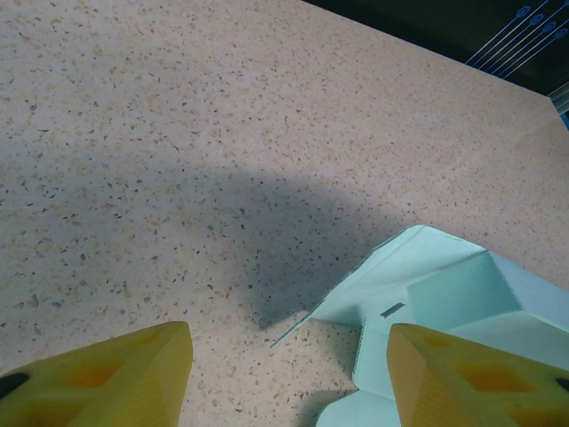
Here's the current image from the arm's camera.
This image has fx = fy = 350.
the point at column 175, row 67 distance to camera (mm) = 264
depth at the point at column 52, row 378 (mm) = 63
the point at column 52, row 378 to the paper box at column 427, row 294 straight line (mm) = 168
